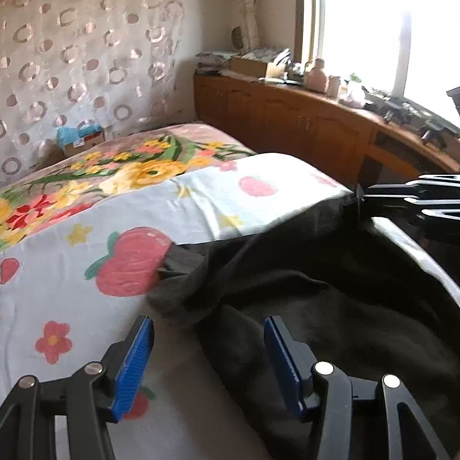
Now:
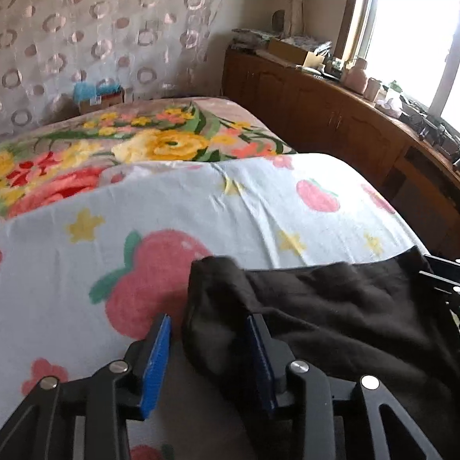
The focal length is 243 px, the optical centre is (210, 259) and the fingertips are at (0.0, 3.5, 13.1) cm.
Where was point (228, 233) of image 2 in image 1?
[181, 223]
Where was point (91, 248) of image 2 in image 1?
[84, 247]
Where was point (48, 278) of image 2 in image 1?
[56, 270]
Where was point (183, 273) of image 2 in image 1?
[149, 252]
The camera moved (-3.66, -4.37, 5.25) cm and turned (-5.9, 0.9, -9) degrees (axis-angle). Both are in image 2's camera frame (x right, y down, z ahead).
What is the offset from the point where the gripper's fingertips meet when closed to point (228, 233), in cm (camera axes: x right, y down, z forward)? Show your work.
Same point in image 1: (181, 223)
Lens distortion: small
Without the rotation = (181, 223) rotated by (5.9, -0.9, 9) degrees = (185, 192)
Shift in x = 185 - 228 = -43 px
Pixels from centre = 185 - 210 = -25 px
Depth = (focal length * move right - pixels from centre * move ahead) / shift = (243 * (-3.66) - (-25) * 5.25) / (-43) = (-889.38 - (-131.25)) / (-43) = -758.13 / (-43) = 17.6 cm
Right of the camera = (x - centre x) * depth / focal length = (228 - 210) * 17.6 / 243 = 1.3 cm
Down from the camera = (y - centre y) * depth / focal length = (233 - 259) * 17.6 / 243 = -1.9 cm
From the fingertips = (right, down, depth) - fingertips = (1.3, -1.9, 17.6) - (0.0, 3.5, 13.1) = (1.3, -5.4, 4.5) cm
Between the fingers? no
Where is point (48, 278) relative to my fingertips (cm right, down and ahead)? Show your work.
Same point in image 1: (56, 270)
Lens distortion: too large to triangulate
Depth by eye ~ 13.3 cm
Right of the camera ~ -10.6 cm
Down from the camera ~ 1.3 cm
From the fingertips = (right, down, depth) - fingertips = (-10.6, 1.3, 13.3) - (0.0, 3.5, 13.1) = (-10.6, -2.2, 0.2) cm
Between the fingers? no
